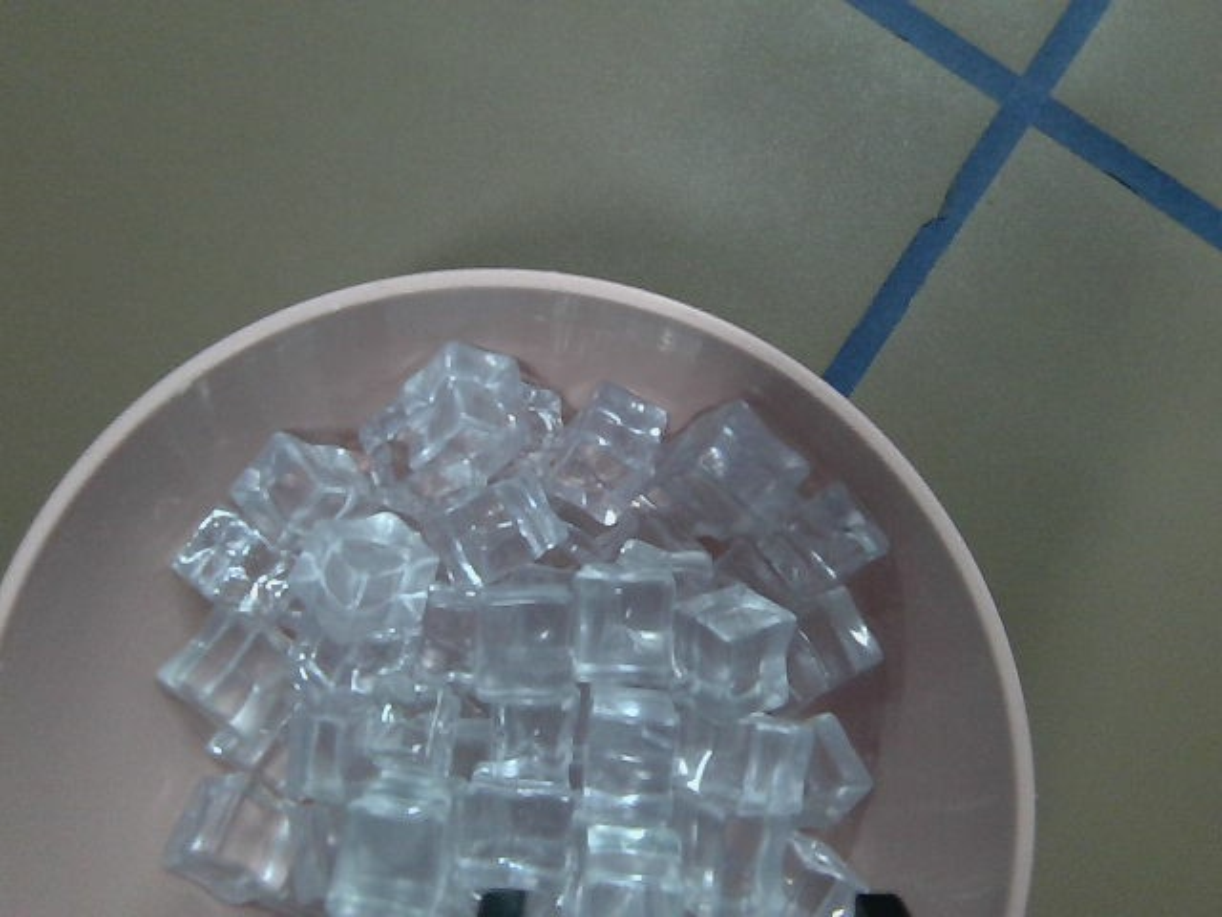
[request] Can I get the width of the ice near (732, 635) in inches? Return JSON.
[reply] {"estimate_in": 1.0}
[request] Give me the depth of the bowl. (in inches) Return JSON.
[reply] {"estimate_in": 7.8}
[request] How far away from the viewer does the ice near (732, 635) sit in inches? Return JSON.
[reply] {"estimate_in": 7.7}
